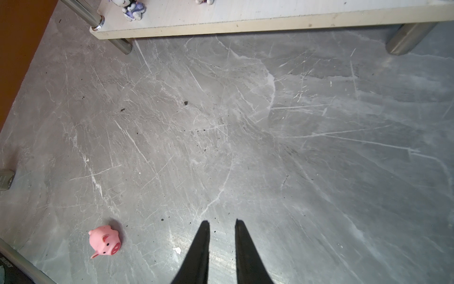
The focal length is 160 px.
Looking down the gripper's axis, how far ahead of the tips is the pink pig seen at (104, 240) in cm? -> 8.5 cm.
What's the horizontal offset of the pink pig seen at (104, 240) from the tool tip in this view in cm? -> About 16.8 cm to the left, I think.
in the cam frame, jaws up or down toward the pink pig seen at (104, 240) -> Down.
